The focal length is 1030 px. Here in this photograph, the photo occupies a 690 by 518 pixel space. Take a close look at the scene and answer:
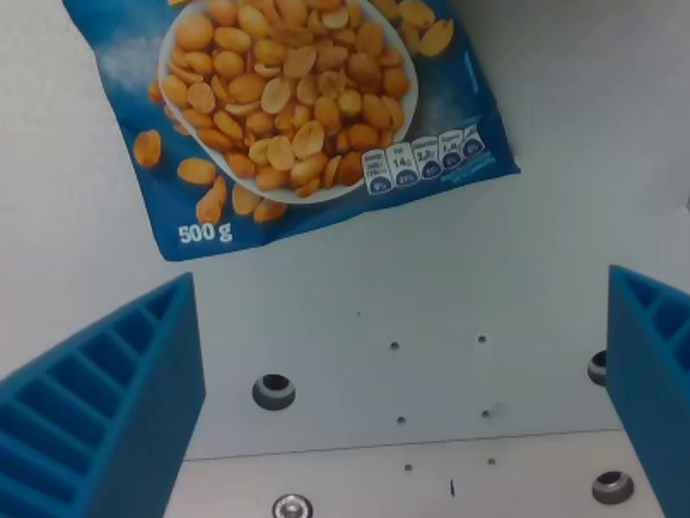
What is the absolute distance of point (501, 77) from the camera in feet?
1.259

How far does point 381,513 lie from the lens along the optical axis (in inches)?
18.71

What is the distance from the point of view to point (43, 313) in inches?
17.02

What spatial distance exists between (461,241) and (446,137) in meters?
0.053

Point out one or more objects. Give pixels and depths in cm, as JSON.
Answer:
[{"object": "grey plate", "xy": [525, 313], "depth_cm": 43.0}]

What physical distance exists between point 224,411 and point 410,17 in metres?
0.193

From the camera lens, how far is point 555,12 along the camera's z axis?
0.373 metres

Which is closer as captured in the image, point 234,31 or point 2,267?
point 234,31

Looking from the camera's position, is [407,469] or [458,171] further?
[407,469]

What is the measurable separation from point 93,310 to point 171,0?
0.465 feet

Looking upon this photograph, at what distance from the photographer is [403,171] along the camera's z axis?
1.254ft

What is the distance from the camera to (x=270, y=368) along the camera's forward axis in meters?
0.443

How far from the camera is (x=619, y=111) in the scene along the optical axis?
15.33 inches

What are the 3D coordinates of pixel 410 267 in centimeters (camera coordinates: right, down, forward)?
(2.7, 0.4, 42.1)

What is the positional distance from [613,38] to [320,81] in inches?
4.32

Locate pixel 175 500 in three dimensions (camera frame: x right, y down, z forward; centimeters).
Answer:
(-7.6, 10.8, 47.3)

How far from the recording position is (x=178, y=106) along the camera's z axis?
1.216ft
